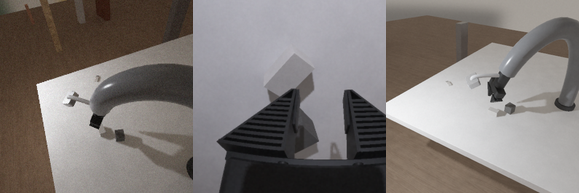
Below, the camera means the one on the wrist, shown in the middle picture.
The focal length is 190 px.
- The block located at (305, 132) — depth in inches? Format: JSON
- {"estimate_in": 7.8}
- For this image, determine the depth of the point at (370, 27). Answer in inches. Format: JSON
- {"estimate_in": 6.6}
- In this photo, does the point at (299, 138) lie less than 5 inches from the point the shot was taken from? Format: JSON
- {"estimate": false}
- What's the z-distance of the point at (280, 47) from the camera in inches? Format: JSON
- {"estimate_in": 6.8}
- Roughly how far is the block located at (305, 132) from the point at (200, 2) in the actual scene in inches? Format: JSON
- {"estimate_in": 6.4}
- please estimate depth for the point at (200, 2)
Answer in inches. Format: JSON
- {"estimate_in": 5.4}
- How far away from the viewer does the point at (242, 40) sit in inches? Format: JSON
- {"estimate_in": 6.4}
